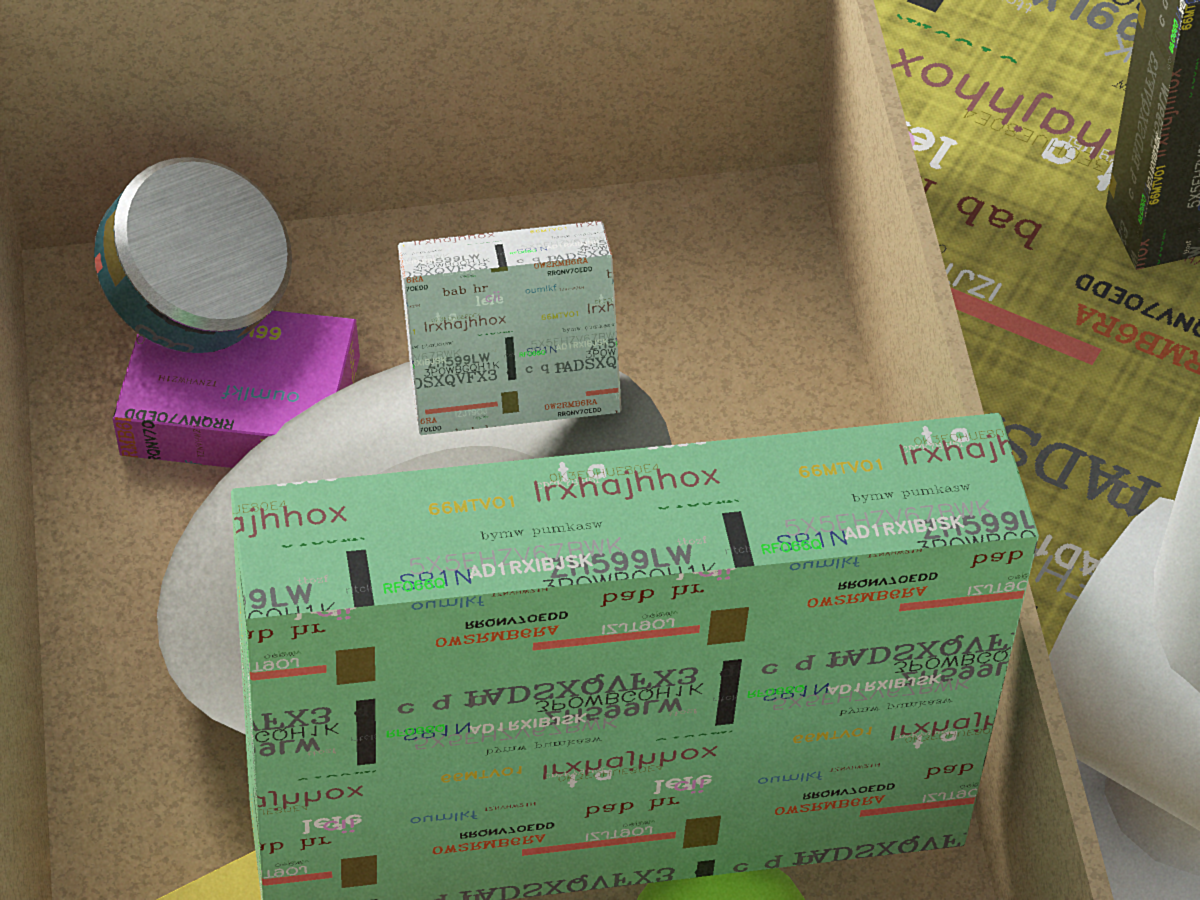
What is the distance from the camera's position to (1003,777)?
1.325 meters

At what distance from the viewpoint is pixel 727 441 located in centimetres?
117.6

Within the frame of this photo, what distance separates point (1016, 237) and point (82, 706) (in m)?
0.499

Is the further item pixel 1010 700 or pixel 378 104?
pixel 378 104

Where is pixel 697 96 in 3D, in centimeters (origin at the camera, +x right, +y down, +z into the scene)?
(4.6, -16.7, 157.2)

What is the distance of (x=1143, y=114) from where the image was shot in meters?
1.522

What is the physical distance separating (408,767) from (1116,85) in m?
0.632

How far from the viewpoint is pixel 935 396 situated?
1.376 metres

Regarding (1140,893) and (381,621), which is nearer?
(381,621)

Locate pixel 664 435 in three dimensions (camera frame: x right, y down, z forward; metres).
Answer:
(0.027, -0.006, 1.394)

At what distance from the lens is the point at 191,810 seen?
140.1cm

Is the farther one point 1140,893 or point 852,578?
point 1140,893

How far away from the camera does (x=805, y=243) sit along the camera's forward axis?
1.589m

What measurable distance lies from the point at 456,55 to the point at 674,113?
0.379ft

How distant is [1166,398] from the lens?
153.4 cm

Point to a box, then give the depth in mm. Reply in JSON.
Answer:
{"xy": [231, 389], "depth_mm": 1502}

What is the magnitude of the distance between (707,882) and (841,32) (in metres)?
0.422

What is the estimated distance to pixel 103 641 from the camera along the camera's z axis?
145.4 centimetres
